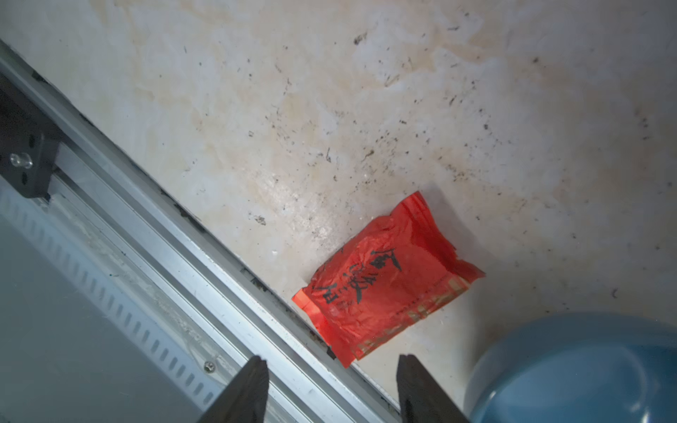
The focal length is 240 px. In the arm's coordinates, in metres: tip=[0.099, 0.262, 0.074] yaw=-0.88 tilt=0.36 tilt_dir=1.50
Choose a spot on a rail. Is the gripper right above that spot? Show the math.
Rail: pixel (147, 220)
Where the gripper would land: (353, 307)
Error right in the image ≈ -0.172 m
Error up in the image ≈ 0.032 m
Image right, in the arm's axes = (cos(yaw), sin(yaw)) = (cos(-0.88), sin(-0.88)) = (0.637, -0.771)
Image up, in the arm's axes = (-sin(yaw), cos(yaw)) = (0.771, 0.637)
Move = error right × image right + error up × image up = -0.172 × (0.637, -0.771) + 0.032 × (0.771, 0.637) = (-0.085, 0.153) m
New position = tip + move = (0.099, 0.262) + (-0.085, 0.153) = (0.014, 0.415) m
Distance to move = √((-0.085)² + 0.153²) = 0.175 m
Lined up (within 0.02 m)? 0.175 ≥ 0.02, so no
